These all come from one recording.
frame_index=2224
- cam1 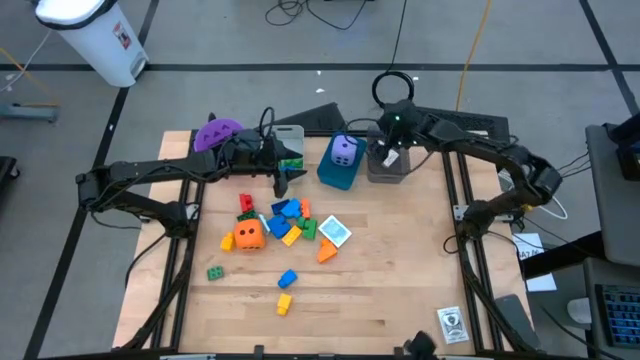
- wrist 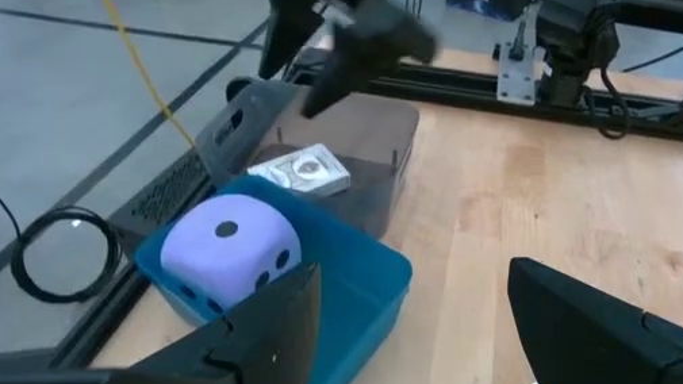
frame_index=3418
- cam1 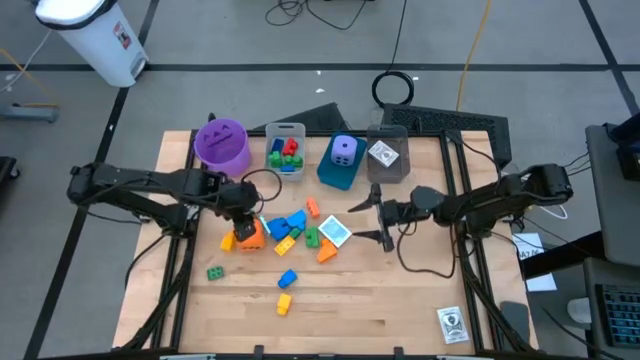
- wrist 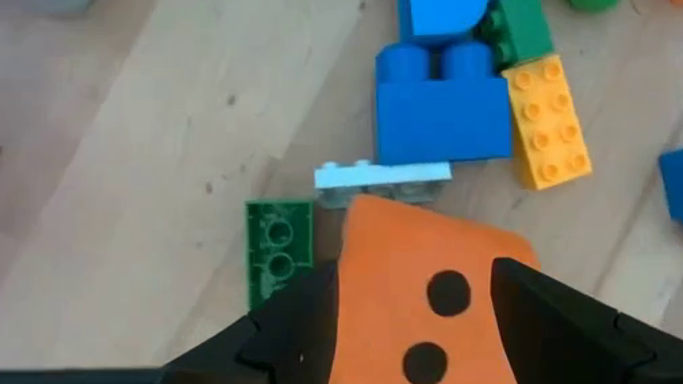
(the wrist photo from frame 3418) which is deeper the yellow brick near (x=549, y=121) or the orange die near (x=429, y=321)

The yellow brick lies farther out.

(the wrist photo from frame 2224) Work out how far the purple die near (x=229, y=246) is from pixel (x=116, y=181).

Best guess: 171.2 cm.

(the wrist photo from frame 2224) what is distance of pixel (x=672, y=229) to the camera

Estimated at 41.9 cm.

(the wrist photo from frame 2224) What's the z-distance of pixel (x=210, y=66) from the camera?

It's about 250.5 cm away.

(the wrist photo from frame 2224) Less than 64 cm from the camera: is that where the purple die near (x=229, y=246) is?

yep

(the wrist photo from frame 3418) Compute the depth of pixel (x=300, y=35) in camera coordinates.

Roughly 22.6 cm from the viewpoint.

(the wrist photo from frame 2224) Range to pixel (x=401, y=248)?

Around 41.6 cm.

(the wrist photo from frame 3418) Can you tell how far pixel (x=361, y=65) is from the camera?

22.8 cm.

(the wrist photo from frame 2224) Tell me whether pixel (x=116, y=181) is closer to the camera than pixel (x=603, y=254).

nope

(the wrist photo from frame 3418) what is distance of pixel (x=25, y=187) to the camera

Maybe 22.3 cm.

